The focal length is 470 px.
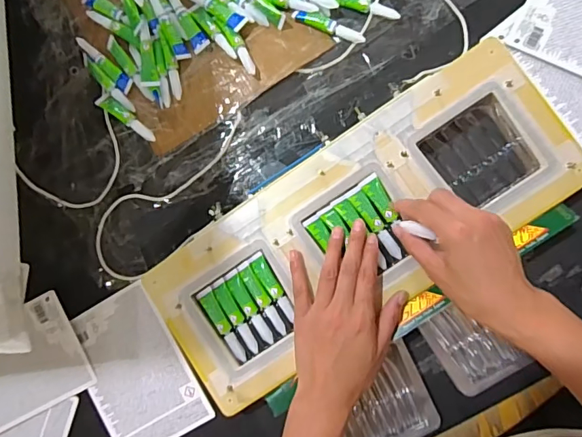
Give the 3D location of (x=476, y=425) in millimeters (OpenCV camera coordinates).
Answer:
(191, 213, 480)

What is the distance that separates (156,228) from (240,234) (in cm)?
11.2

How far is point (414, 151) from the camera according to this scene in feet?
1.497

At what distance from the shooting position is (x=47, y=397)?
0.515 m

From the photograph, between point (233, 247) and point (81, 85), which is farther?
point (81, 85)

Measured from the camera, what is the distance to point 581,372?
339 mm

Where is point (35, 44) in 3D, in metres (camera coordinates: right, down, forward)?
(-0.299, -0.203, 0.545)

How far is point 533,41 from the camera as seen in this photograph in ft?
1.565

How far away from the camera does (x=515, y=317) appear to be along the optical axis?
35.2cm

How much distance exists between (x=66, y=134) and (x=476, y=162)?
17.61 inches

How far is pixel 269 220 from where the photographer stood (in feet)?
1.528

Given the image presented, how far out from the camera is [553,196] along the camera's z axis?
44.1 cm

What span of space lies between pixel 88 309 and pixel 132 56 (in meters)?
0.284

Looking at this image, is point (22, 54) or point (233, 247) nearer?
point (233, 247)

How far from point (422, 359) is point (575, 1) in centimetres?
39.4

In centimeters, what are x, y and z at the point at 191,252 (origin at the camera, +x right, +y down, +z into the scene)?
(-10.1, 3.5, 46.9)

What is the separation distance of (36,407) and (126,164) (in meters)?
0.289

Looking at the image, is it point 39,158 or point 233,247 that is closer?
point 233,247

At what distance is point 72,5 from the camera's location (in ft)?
1.748

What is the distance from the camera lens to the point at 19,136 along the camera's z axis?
0.538 metres

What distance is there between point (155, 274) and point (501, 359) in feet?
1.154
